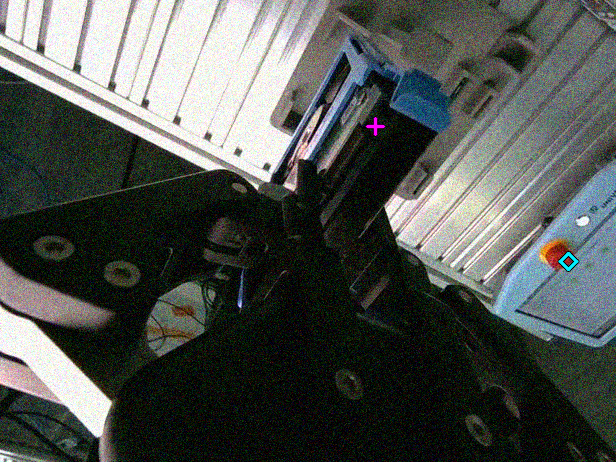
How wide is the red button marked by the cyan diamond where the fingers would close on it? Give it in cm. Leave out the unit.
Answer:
3.6
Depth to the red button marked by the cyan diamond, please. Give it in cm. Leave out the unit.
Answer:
46.7
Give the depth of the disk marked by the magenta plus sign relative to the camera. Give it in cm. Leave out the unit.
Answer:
12.6
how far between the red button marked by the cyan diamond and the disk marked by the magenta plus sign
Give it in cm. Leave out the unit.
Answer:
46.1
